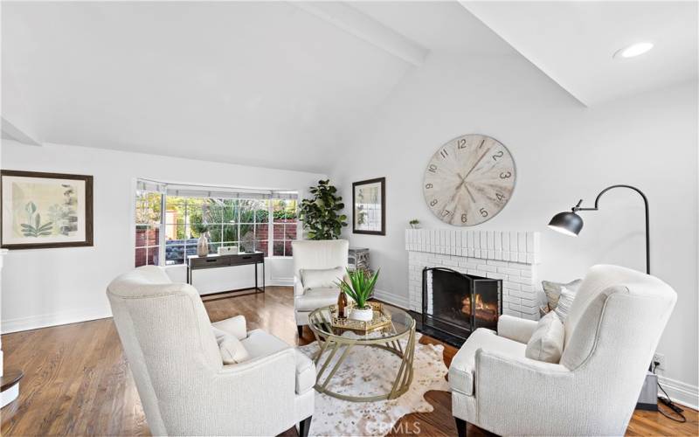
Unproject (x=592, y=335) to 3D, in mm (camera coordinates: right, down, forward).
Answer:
(1075, 515, 1324)

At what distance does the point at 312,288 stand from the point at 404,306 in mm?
1495

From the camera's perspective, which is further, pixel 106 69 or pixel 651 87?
pixel 106 69

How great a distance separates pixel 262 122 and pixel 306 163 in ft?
4.21

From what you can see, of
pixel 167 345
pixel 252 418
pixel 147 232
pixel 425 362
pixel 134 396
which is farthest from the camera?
pixel 147 232

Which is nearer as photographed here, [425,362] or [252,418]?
[252,418]

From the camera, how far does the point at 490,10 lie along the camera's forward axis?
134cm

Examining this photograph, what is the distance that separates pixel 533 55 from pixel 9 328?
5427 millimetres

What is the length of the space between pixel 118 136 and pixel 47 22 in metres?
1.40

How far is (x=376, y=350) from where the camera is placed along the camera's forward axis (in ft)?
9.27

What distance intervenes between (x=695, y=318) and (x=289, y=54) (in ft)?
13.7

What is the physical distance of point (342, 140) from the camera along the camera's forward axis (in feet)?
16.3

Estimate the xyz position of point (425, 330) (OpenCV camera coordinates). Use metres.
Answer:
(0.82, 1.22, 3.25)

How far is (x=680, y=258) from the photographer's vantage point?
2131mm

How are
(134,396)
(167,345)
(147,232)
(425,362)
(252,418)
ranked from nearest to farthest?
(167,345), (252,418), (134,396), (425,362), (147,232)

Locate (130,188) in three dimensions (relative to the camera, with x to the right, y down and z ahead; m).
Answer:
(-2.90, -0.40, 3.97)

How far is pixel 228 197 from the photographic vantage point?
525 cm

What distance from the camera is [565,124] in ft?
8.84

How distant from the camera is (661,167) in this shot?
220cm

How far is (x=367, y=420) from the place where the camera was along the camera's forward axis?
6.03 ft

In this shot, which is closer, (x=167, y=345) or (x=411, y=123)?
(x=167, y=345)

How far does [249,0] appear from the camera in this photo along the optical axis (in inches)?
106

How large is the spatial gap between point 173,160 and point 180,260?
166 centimetres
